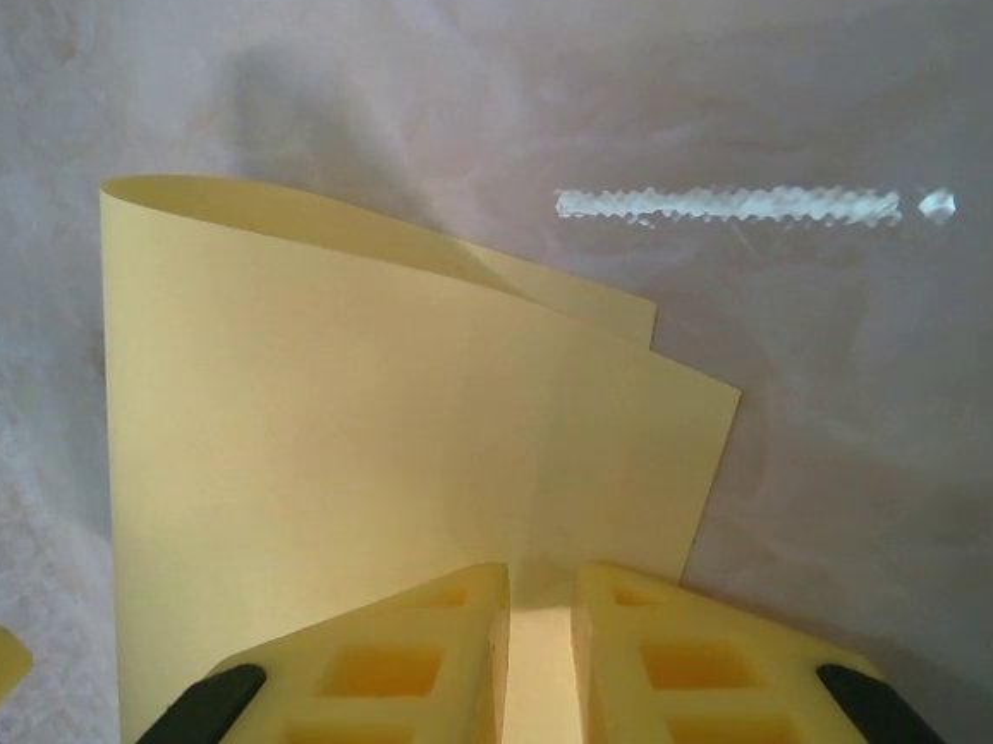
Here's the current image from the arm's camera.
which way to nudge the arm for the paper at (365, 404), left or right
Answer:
Left.
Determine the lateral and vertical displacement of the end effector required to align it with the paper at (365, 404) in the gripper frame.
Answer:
25 millimeters left; 24 millimeters up.
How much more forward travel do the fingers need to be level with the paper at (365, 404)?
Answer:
11 millimeters forward.
